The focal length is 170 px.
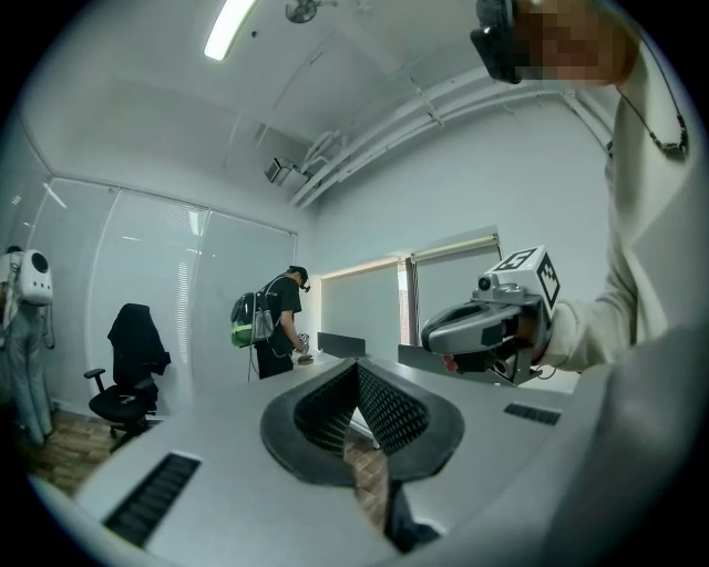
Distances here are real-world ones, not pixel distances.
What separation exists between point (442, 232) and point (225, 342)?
89.93 inches

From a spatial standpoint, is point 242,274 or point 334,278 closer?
point 242,274

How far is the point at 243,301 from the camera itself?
1.12 metres

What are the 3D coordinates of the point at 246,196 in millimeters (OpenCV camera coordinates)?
(-1376, -1050, 1790)

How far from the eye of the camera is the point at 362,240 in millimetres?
1731

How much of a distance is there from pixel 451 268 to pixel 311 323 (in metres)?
1.82

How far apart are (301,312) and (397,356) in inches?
52.82

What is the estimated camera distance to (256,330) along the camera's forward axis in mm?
1031

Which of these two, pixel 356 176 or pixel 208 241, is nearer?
pixel 208 241

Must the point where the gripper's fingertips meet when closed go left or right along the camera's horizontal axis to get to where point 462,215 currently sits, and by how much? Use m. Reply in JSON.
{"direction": "right", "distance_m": 0.773}

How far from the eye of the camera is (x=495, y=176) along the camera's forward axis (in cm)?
87.8

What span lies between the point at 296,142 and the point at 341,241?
69.43 inches

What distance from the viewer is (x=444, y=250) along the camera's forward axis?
1273mm

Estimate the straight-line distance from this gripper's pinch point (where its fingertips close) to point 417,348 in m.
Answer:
1.14

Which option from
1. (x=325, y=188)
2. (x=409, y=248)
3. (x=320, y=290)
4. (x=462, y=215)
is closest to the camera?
(x=462, y=215)

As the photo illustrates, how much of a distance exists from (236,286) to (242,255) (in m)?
0.37

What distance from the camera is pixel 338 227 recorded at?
2069 millimetres

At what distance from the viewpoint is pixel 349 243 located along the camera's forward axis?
6.153ft

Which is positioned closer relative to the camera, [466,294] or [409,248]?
[466,294]

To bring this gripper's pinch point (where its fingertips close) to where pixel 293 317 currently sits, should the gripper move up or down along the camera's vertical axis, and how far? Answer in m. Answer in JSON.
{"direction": "down", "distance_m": 0.244}

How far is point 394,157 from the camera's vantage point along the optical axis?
5.131ft

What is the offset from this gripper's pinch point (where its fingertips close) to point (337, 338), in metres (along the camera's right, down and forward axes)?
(-0.191, 0.572, 1.584)

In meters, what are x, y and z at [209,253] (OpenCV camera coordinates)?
(-1.555, -0.278, 1.461)

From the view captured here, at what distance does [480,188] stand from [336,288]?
180.6 cm

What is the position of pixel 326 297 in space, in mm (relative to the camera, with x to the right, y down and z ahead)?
(-387, 251, 2243)

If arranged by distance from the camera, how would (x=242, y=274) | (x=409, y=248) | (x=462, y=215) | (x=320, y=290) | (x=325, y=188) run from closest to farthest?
(x=462, y=215) < (x=409, y=248) < (x=242, y=274) < (x=325, y=188) < (x=320, y=290)

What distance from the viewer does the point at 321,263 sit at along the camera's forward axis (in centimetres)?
221.0
